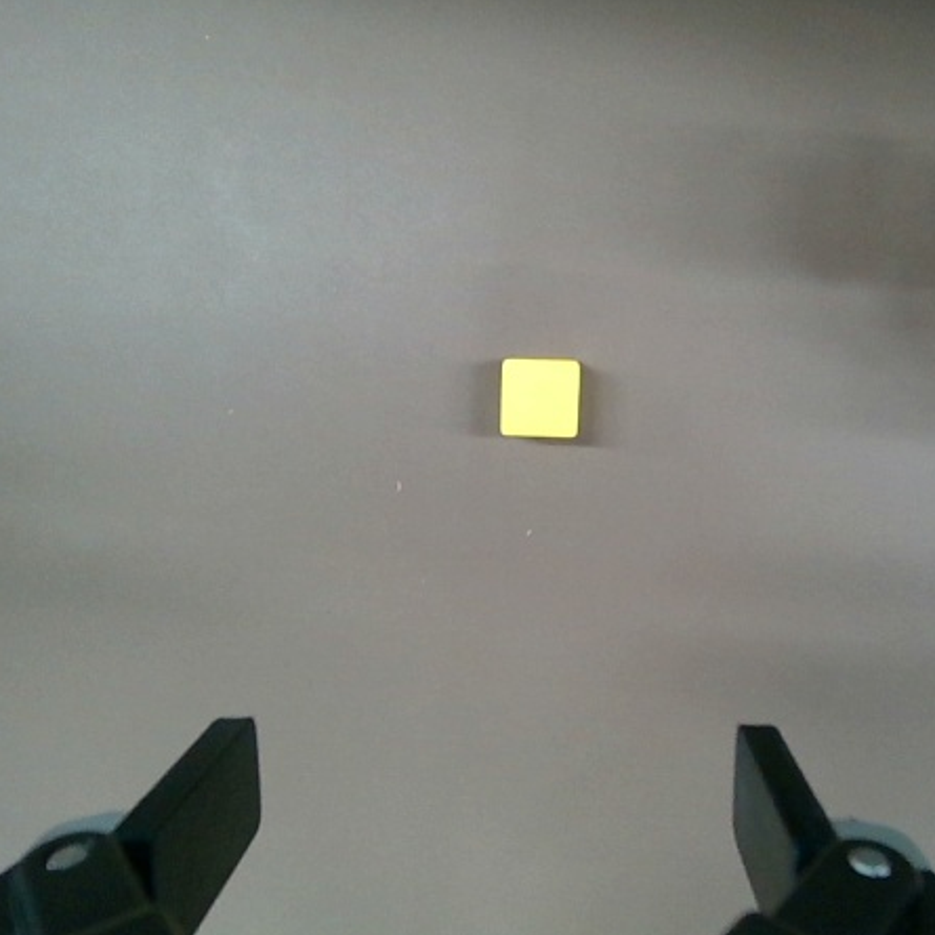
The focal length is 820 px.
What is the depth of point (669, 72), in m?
0.549
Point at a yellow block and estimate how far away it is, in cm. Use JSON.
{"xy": [541, 387], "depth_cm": 52.0}
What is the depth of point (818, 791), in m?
0.600
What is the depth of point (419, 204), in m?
0.561
